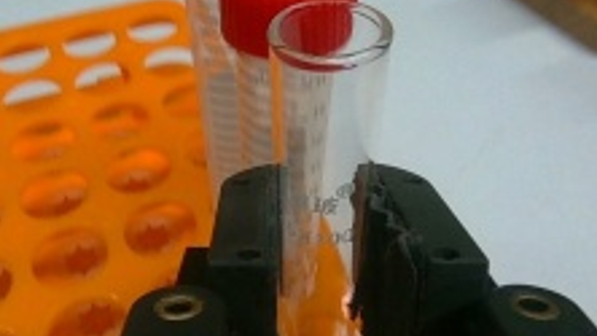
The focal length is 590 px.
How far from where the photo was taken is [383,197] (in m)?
0.08

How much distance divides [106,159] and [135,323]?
10.4cm

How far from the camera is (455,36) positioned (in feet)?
0.98

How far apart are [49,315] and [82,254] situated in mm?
20

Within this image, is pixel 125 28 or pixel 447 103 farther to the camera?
pixel 447 103

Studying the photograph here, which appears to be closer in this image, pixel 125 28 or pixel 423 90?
pixel 125 28

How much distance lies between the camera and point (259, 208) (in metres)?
0.08

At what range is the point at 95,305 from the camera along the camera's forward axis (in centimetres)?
13.0

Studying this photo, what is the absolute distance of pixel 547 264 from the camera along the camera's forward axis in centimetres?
20.1

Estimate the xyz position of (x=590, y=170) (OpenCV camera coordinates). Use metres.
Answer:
(0.113, 0.001, 0.234)

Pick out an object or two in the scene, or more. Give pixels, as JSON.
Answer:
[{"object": "uncapped clear tube", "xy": [324, 143]}]

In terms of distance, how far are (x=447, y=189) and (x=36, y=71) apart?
15.2 centimetres

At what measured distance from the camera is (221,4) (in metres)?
0.08

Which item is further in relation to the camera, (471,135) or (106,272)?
(471,135)

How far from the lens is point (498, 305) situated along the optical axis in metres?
0.07

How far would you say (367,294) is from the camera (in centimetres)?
8.5

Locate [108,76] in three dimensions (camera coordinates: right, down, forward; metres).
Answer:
(-0.063, -0.030, 0.193)

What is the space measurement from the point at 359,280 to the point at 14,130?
5.03 inches
